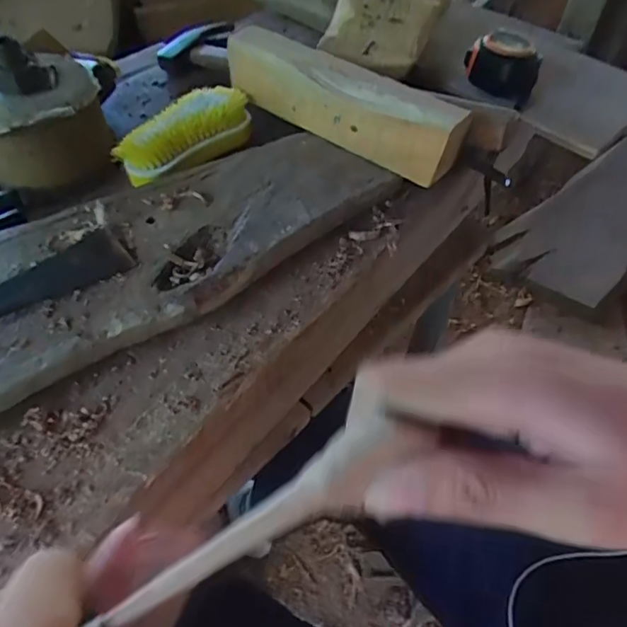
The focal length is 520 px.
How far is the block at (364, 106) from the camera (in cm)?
43.2
